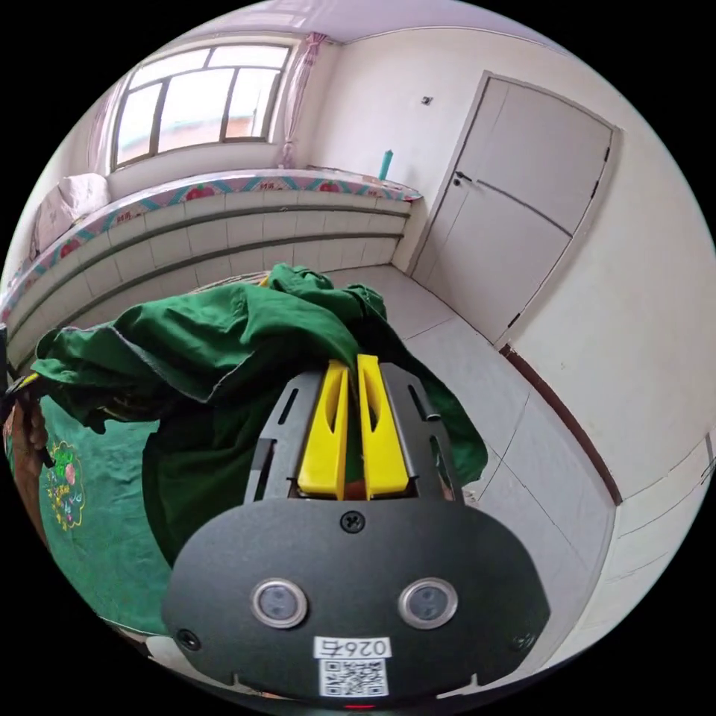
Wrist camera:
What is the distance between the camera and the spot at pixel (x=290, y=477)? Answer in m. 0.061 m.
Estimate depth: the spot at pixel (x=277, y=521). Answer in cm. 4.4 cm.
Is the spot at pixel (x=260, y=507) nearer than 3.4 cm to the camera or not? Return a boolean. False
